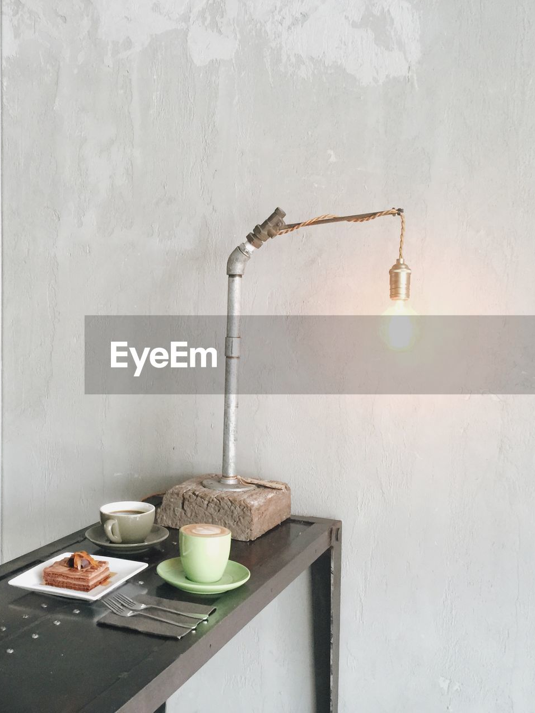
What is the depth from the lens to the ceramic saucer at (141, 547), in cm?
142.2
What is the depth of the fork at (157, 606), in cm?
114.6
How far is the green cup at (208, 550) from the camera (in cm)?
120.5
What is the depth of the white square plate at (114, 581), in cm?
124.3
